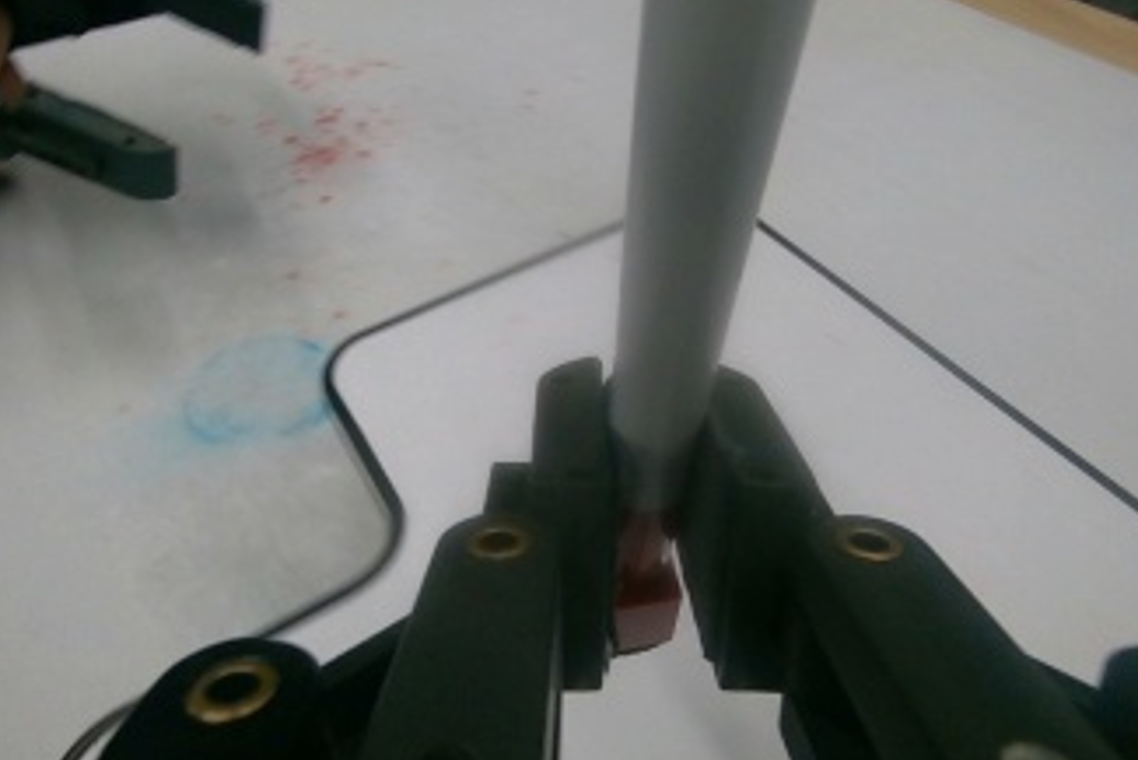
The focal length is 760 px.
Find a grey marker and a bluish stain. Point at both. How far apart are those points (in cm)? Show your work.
Grey marker: at (723, 26), depth: about 5.5 cm
Bluish stain: at (253, 397), depth: about 23.0 cm
Offset across the image: about 11.2 cm
Depth offset = 23.0 - 5.5 = 17.5 cm
Straight-line distance = sqrt(offset across the image^2 + depth offset^2) = sqrt(11.2^2 + 17.5^2) = 20.8 cm
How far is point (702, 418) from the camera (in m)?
0.087
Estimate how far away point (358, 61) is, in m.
0.369
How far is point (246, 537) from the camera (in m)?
0.198
